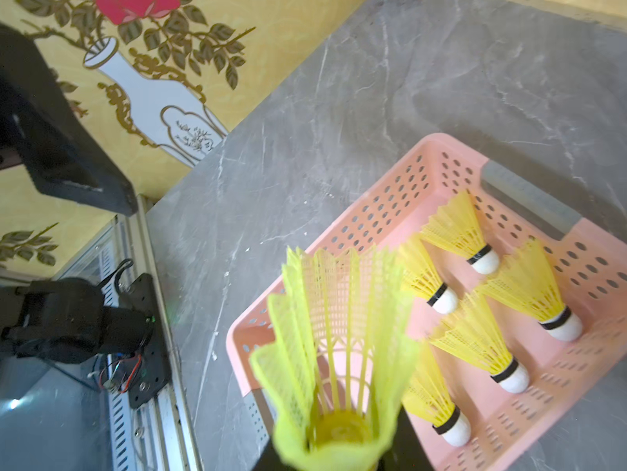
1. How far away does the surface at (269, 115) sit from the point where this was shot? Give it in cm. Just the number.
54.0
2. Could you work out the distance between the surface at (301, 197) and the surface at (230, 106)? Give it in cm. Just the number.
30.2
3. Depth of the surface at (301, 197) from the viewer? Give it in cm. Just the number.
42.2
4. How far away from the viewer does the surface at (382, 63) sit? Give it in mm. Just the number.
452
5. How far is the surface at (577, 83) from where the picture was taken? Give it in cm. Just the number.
29.1
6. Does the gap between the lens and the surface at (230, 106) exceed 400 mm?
yes
